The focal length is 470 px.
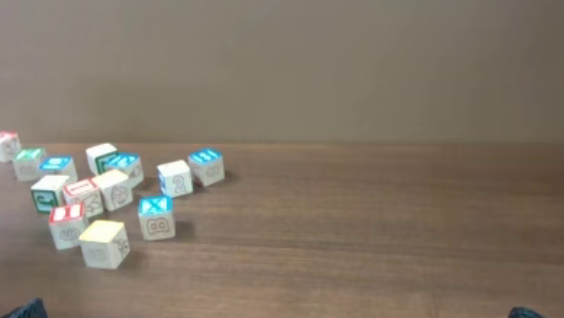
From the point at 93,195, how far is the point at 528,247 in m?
0.413

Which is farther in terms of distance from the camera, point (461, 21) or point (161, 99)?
point (161, 99)

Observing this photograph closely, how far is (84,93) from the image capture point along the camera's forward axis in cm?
63.8

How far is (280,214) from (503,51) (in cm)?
32.8

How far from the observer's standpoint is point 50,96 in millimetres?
646

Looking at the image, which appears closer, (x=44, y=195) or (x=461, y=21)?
(x=44, y=195)

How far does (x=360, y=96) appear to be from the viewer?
0.596 metres

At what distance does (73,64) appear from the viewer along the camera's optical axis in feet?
2.037

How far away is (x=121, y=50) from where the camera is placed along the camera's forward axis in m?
0.604

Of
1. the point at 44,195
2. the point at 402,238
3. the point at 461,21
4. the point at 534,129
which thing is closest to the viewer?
the point at 402,238

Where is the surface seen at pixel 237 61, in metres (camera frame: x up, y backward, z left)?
(0.123, -0.594, 0.057)

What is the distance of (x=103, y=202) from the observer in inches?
19.22

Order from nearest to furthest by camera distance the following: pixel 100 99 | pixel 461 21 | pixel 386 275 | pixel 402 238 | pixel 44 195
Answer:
pixel 386 275
pixel 402 238
pixel 44 195
pixel 461 21
pixel 100 99

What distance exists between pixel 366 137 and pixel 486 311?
31.4cm

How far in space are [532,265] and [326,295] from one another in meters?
0.173

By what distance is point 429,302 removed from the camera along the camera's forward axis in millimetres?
353

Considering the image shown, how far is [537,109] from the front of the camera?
578 millimetres

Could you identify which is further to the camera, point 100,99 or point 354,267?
point 100,99

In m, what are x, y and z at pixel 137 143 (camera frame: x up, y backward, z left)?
(0.022, -0.656, 0.203)

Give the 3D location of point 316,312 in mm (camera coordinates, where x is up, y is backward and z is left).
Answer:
(-114, -348, -25)

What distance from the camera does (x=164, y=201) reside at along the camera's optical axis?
44.4 centimetres

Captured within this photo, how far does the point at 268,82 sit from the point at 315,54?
0.069 m

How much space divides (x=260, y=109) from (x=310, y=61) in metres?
0.093
